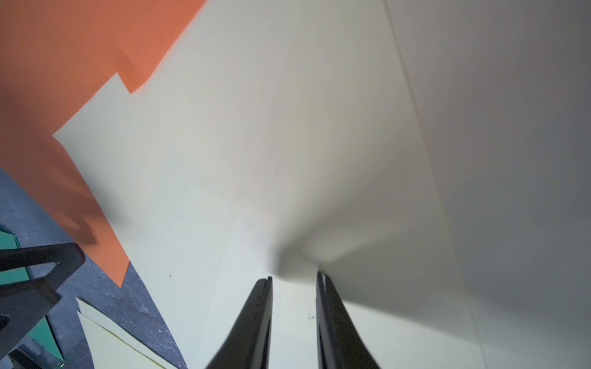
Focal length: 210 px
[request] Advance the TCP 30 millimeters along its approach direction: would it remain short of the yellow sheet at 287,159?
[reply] No.
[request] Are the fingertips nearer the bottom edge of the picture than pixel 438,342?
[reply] No.
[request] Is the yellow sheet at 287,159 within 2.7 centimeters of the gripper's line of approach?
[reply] No.
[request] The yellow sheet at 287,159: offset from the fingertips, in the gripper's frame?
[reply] Left: 2 millimeters, then up: 56 millimeters, then forward: 18 millimeters.
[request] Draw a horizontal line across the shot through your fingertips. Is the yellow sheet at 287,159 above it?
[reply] Yes.
